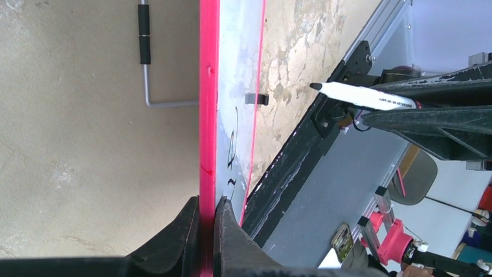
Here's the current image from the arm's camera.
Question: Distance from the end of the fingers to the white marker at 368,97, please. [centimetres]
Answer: About 10.2 centimetres

